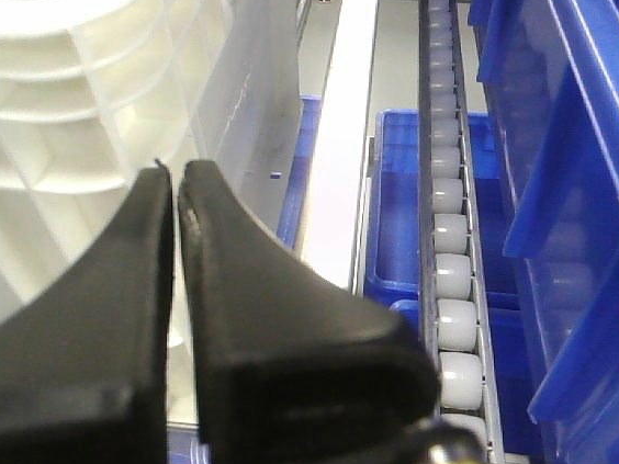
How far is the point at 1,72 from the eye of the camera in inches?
6.16

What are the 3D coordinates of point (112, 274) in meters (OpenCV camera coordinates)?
(-0.027, 0.006, 0.075)

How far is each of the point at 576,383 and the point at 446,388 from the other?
0.079 m

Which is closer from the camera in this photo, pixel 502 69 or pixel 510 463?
pixel 510 463

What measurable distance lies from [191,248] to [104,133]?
0.107 meters

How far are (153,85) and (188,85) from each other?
0.095 ft

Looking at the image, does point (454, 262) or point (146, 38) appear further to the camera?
point (454, 262)

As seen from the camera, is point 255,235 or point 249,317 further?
point 255,235

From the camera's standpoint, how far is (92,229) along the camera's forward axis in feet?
0.701

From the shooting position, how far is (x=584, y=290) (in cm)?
22.7

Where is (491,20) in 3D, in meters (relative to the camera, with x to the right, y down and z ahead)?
(0.139, -0.162, 0.413)

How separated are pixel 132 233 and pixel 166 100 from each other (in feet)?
0.448

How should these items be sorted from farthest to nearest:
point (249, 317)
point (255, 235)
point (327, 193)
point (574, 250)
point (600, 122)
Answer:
point (327, 193) → point (574, 250) → point (600, 122) → point (255, 235) → point (249, 317)

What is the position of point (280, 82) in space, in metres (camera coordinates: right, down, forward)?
(-0.024, -0.119, 0.431)

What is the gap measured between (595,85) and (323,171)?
0.577 ft

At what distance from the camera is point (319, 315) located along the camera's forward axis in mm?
62

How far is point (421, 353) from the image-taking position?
0.192 ft

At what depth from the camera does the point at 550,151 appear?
0.258 m

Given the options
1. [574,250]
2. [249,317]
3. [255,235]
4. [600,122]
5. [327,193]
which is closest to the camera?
[249,317]

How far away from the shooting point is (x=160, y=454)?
6.2 cm

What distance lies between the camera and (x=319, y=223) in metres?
0.316

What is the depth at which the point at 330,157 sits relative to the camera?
1.140ft

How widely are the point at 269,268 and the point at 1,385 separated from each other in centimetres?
3.5
